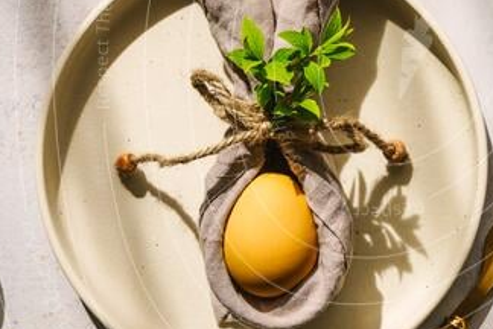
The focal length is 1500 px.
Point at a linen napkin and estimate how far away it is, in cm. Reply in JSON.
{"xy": [270, 6], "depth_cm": 71.6}
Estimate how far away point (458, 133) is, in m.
0.735
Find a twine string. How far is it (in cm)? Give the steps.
Position in the image: (267, 131)
Edges: (124, 153), (403, 143)
Apparent size = sqrt((403 - 124)^2 + (153 - 143)^2) = 279 px
Physical size ≈ 13.2 cm
Distance = focal length * physical size / apparent size = 1500 * 13.2 / 279 = 71.0 cm
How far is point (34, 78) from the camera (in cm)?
74.9
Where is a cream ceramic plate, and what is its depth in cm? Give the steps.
Position in the image: (162, 220)
Edges: (43, 171), (484, 195)
Apparent size = sqrt((484 - 43)^2 + (195 - 171)^2) = 442 px
Physical size ≈ 21.7 cm
Distance = focal length * physical size / apparent size = 1500 * 21.7 / 442 = 73.6 cm
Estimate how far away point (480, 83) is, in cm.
74.7
